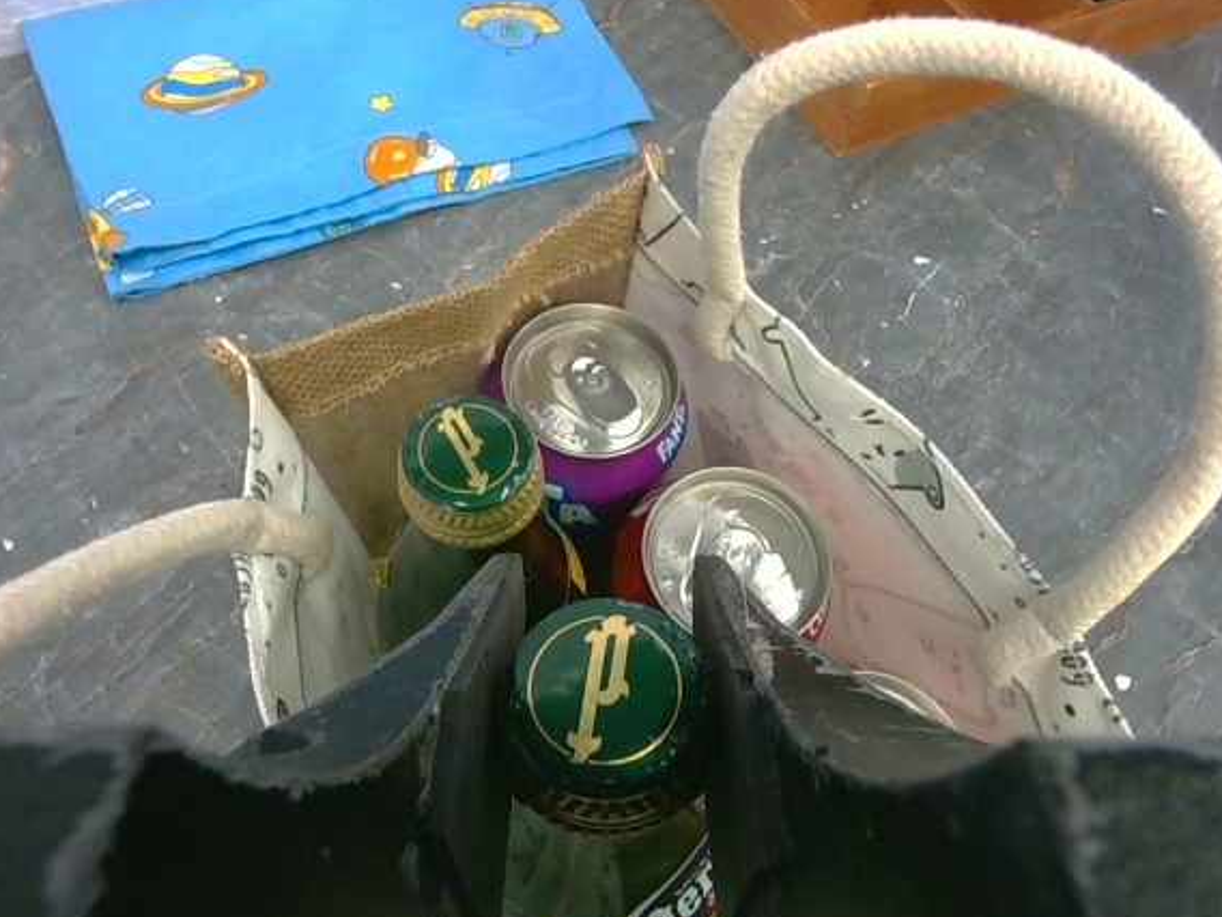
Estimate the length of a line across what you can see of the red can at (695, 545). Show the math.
Actual size ≈ 6.0 cm
Edges: (617, 537), (831, 560)
Size in the image = √((831 − 617)² + (560 − 537)²) = 215 px
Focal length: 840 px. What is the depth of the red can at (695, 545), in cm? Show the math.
Distance = focal length × actual size / size in the image = 840 × 6.0 / 215 = 23.4 cm
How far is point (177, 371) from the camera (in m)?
0.364
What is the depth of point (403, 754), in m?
0.069
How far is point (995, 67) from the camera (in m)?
0.149
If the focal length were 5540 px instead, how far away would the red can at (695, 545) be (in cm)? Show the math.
Distance = focal length × actual size / size in the image = 5540 × 6.0 / 215 = 154.6 cm
